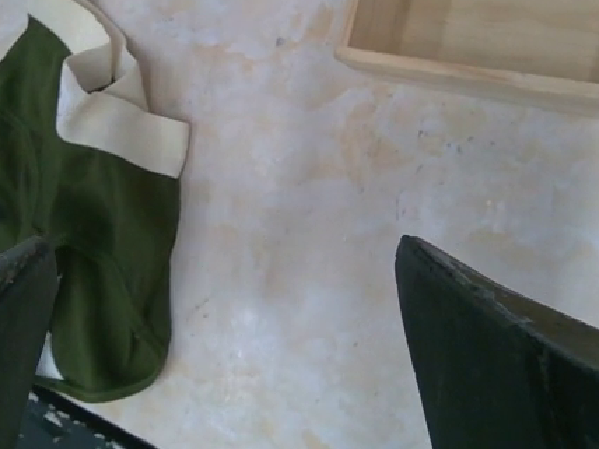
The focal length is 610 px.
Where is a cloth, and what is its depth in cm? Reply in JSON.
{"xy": [79, 157], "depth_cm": 41.2}
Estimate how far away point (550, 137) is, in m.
0.28
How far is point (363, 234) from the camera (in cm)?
32.2
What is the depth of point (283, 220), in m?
0.35
